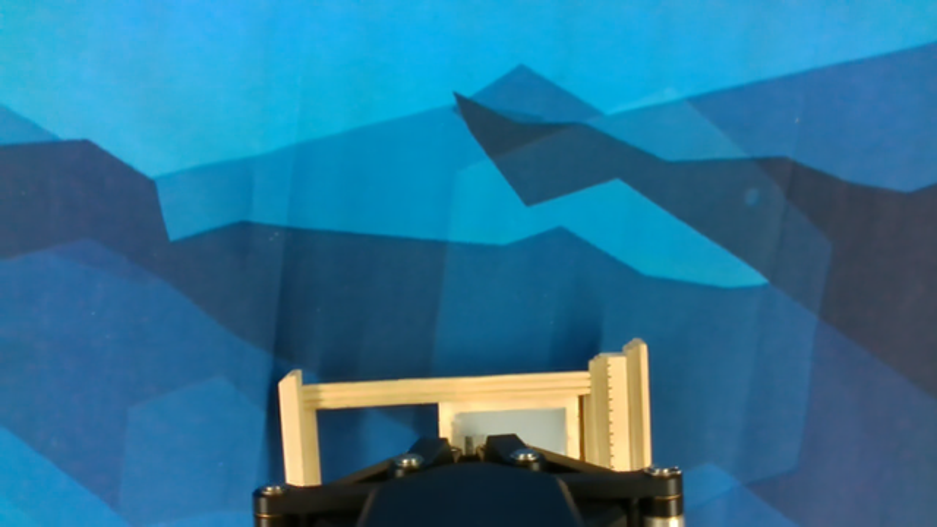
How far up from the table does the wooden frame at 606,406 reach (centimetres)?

2.6 cm

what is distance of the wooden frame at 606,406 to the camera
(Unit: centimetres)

27.0 cm

